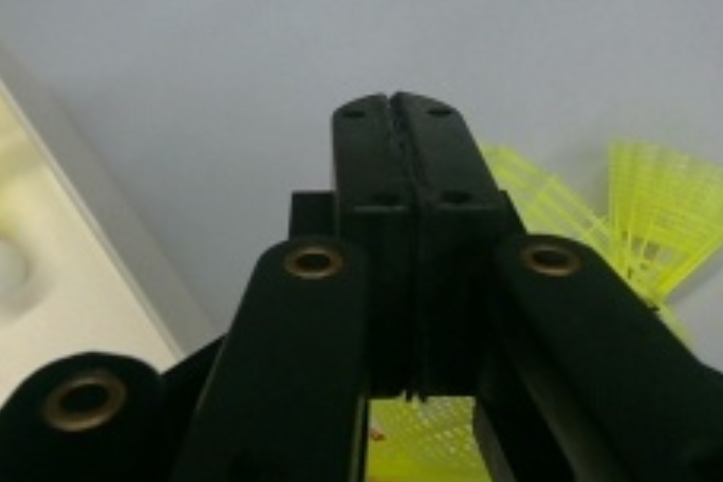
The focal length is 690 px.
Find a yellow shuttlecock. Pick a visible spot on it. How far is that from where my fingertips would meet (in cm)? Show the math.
Where the fingertips would meet: at (372, 151), depth ≈ 10.8 cm
Yellow shuttlecock: at (686, 204), depth ≈ 26.2 cm
Ahead = object depth - fingertip depth = 26.2 - 10.8 = 15.4 cm
Right of the fingertips ≈ 12.7 cm
Down from the fingertips ≈ 1.3 cm
Total distance = √(ahead² + right² + down²) = √(15.4² + 12.7² + 1.3²) = 20.0 cm
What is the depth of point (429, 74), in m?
0.33
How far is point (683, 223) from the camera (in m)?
0.27
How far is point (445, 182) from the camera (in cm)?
9.4
